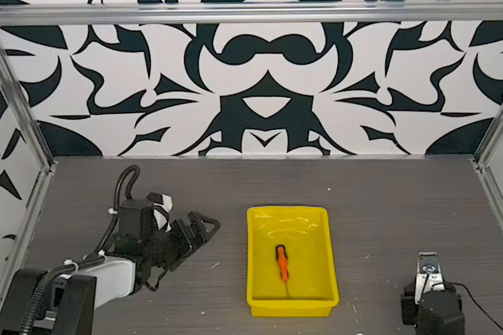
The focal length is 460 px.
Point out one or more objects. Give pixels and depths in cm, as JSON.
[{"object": "orange handled screwdriver", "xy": [281, 250], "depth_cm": 102.4}, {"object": "yellow plastic bin", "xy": [305, 232], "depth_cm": 108.1}]
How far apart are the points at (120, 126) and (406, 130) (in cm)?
75.5
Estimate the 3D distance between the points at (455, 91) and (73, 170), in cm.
100.0
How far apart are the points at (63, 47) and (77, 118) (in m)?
0.206
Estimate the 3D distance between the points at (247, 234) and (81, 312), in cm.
51.9
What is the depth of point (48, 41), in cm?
102.3
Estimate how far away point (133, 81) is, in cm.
110.1
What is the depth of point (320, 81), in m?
1.111
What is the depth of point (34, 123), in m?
1.178
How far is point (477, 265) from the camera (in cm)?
110.0
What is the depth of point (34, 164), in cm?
125.7
